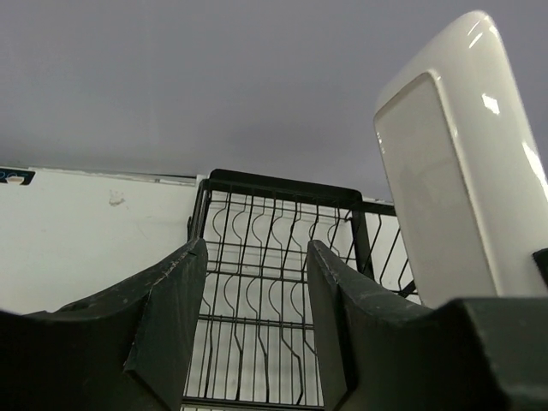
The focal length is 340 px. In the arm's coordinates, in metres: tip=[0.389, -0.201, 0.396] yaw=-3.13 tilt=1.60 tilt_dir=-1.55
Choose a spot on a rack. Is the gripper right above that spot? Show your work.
Rack: pixel (253, 357)
Spot straight below the gripper: (197, 410)
Error right in the picture ≈ 0.071 m
Error up in the picture ≈ 0.070 m
Picture right, in the arm's axes = (cos(yaw), sin(yaw)) = (cos(-3.13), sin(-3.13)) = (-1.000, -0.012)
Picture up, in the arm's axes = (-sin(yaw), cos(yaw)) = (0.012, -1.000)
Move = error right × picture right + error up × picture up = 0.071 × (-1.000, -0.012) + 0.070 × (0.012, -1.000) = (-0.070, -0.071) m
Target = tip + move = (0.389, -0.201) + (-0.070, -0.071) = (0.319, -0.272) m
Length of the move = √((-0.070)² + (-0.071)²) = 0.100 m
Lined up (within 0.02 m)? 0.100 ≥ 0.02, so no
